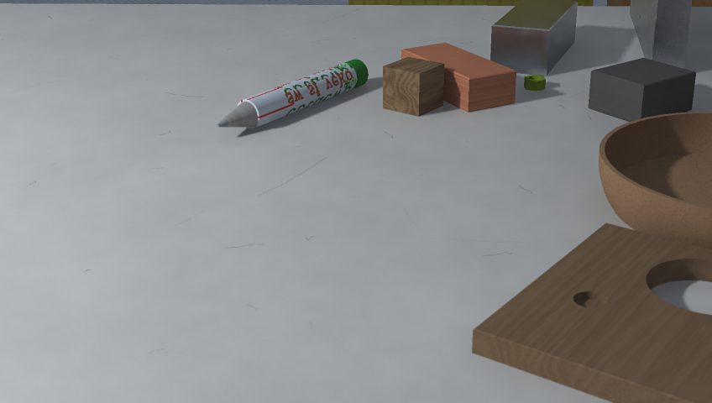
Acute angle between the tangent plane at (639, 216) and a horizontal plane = 73°
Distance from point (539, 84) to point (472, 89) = 65 mm
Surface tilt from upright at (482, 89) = 0°
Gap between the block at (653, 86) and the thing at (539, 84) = 44 mm
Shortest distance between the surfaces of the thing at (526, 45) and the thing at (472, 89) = 29 mm
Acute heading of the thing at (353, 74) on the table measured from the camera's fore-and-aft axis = 37°
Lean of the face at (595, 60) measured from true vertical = 90°
